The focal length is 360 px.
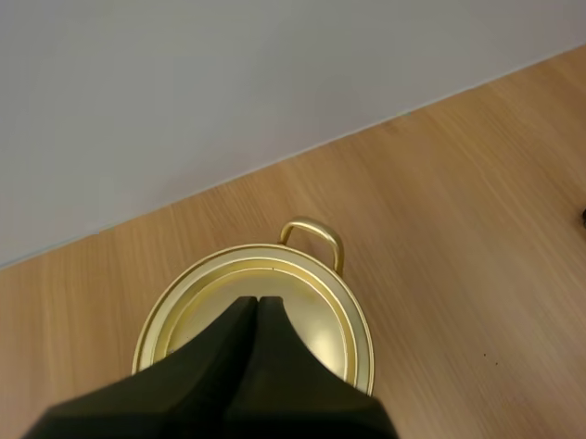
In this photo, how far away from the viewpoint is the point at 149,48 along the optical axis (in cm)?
24.4

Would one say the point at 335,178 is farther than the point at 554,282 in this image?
Yes

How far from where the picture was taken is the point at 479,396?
0.280 metres

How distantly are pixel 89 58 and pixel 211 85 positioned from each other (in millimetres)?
86

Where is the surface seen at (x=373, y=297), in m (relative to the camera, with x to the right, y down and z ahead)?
(0.073, 0.071, 0.326)

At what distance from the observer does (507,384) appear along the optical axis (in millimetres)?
282

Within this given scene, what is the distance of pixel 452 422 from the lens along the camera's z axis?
0.275 metres

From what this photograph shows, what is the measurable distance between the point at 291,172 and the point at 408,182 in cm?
12.4

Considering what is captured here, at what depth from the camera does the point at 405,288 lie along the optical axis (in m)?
0.326

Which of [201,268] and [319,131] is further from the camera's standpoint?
[319,131]

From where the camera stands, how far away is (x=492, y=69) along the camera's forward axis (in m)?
0.405

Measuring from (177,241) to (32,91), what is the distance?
0.599 ft

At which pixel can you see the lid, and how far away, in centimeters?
(322, 321), 25.8 centimeters

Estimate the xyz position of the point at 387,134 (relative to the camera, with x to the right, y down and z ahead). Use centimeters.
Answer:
(10.6, -9.6, 40.3)

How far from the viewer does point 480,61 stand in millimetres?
383

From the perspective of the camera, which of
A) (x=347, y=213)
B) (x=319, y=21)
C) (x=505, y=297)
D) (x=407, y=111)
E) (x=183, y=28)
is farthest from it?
(x=407, y=111)

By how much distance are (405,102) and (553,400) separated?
12.10 inches

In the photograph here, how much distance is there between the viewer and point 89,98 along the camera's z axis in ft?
0.849
